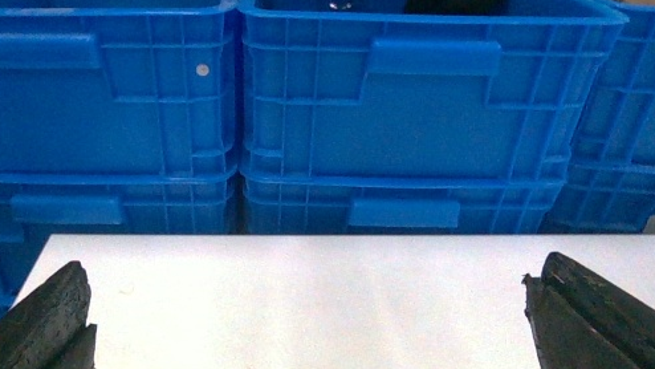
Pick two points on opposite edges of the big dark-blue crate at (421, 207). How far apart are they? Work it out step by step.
True size ≈ 29.4 cm
Edges: (246, 202), (547, 211)
Size in pixels = √((547 − 246)² + (211 − 202)²) = 301 px
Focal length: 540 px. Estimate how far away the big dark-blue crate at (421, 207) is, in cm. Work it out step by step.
Depth = focal length × true size / size in pixels = 540 × 29.4 / 301 = 52.7 cm
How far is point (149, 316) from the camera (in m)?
0.42
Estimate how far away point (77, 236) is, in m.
0.50
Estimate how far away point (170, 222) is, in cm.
52.1
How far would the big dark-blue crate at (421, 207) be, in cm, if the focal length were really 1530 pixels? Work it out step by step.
Depth = focal length × true size / size in pixels = 1530 × 29.4 / 301 = 149.4 cm
